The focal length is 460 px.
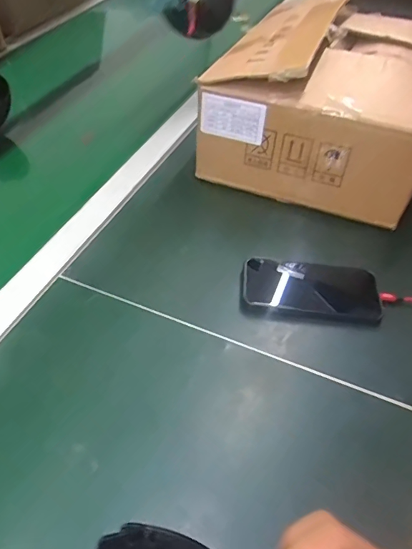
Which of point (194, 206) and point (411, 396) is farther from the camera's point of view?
point (194, 206)

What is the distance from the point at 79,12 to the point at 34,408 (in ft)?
3.771

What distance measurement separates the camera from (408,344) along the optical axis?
1.532ft

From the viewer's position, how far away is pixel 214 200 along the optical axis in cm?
62.0

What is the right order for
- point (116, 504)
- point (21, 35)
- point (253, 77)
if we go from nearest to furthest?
point (116, 504), point (253, 77), point (21, 35)

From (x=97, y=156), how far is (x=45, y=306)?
19.35 inches

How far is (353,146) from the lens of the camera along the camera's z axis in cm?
53.4

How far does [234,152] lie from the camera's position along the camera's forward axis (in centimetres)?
59.7

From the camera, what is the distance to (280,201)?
615mm

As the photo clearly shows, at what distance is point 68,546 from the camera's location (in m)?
0.311

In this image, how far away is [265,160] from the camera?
586mm

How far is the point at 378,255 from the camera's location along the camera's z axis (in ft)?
1.937

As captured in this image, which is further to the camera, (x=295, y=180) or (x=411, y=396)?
(x=295, y=180)

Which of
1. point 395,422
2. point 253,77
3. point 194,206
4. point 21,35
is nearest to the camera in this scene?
point 395,422

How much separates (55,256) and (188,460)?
0.932ft

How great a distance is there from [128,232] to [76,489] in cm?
30.9

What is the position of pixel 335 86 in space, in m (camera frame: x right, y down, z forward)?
(0.162, -0.234, 0.593)

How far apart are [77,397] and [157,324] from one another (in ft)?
0.362

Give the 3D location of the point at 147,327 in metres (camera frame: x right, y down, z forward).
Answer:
(-0.060, 0.055, 0.460)

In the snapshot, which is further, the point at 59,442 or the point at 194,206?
the point at 194,206

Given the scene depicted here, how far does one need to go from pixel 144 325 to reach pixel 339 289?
21.3cm

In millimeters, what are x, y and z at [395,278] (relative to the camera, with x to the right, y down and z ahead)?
(240, 6, 587)

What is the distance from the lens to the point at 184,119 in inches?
28.79
